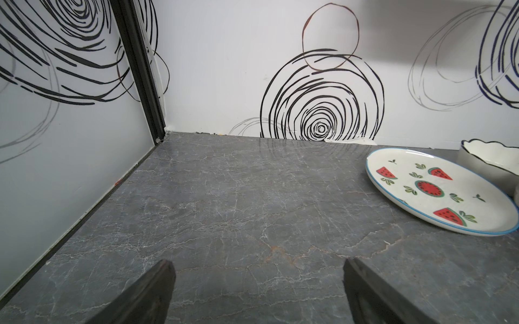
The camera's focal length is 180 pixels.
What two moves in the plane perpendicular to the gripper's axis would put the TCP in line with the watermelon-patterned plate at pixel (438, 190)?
right: 31.3 cm and down: 9.2 cm
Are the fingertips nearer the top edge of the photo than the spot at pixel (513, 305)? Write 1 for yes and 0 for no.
1
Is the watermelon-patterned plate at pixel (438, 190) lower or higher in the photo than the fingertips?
higher
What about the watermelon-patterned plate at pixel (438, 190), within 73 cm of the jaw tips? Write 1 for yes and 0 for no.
1
